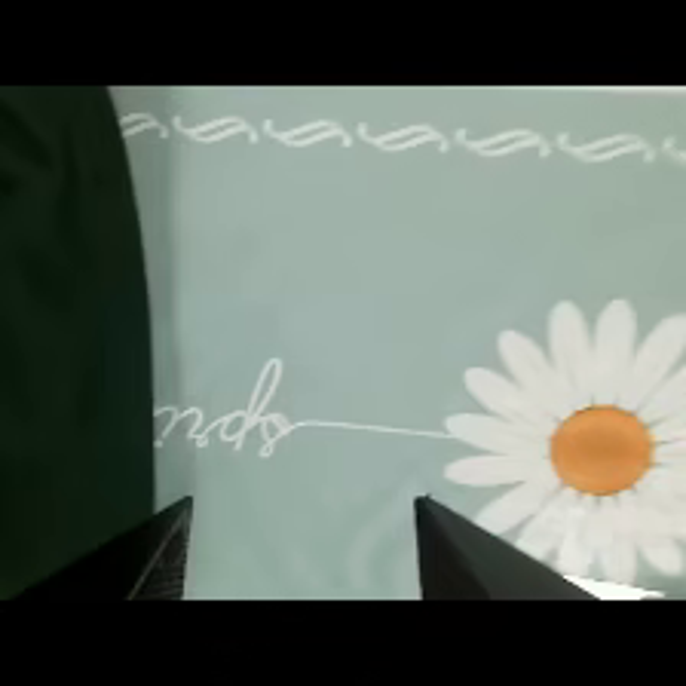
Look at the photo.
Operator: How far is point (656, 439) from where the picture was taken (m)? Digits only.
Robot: 0.272
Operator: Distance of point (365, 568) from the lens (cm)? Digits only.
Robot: 30.5
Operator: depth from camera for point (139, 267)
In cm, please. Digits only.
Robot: 28.8
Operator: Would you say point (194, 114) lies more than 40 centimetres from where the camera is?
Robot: No.
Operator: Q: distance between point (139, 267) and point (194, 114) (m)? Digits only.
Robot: 0.064
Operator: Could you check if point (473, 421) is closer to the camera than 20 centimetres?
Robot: No.
